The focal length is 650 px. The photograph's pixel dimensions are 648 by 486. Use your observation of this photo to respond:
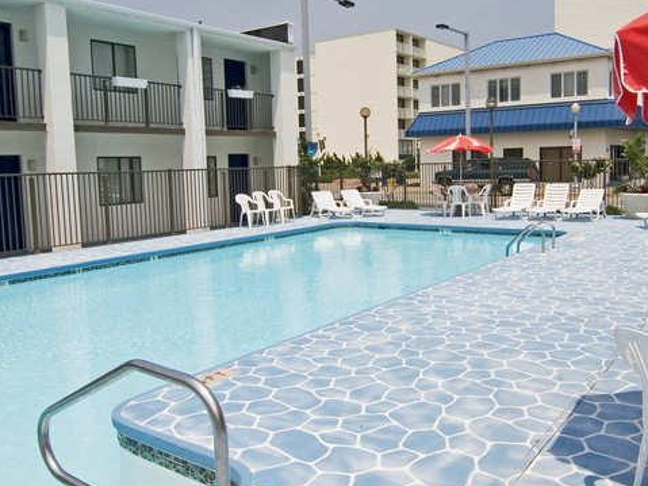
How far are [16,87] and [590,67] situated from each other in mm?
27370

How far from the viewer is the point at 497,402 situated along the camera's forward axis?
4.87 metres

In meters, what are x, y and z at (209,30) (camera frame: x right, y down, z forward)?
(-3.25, -6.08, 18.89)

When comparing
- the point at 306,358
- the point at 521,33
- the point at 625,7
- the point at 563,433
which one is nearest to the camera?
the point at 563,433

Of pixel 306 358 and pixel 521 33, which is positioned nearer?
pixel 306 358

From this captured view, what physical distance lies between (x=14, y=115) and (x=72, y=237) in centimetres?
328

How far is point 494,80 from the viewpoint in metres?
36.5

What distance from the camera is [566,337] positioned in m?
6.44

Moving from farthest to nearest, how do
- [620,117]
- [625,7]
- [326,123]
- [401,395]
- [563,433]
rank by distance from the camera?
[326,123] > [625,7] > [620,117] > [401,395] > [563,433]

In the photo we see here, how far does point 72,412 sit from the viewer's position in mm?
6142

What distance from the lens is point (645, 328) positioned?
628 centimetres

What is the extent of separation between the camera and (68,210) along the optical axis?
16.2 meters

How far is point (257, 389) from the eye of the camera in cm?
549

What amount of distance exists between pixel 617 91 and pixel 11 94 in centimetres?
1604

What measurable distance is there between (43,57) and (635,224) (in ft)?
48.9

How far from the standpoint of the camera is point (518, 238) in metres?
11.9

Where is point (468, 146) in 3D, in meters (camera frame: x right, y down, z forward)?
(4.24, -2.81, 18.77)

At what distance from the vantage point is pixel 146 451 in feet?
15.7

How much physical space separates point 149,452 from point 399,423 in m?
1.77

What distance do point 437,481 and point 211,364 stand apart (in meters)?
4.18

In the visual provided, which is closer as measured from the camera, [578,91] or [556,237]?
[556,237]

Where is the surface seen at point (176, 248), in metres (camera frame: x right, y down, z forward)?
(-3.37, 0.11, 15.46)

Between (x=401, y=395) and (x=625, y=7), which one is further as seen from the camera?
(x=625, y=7)
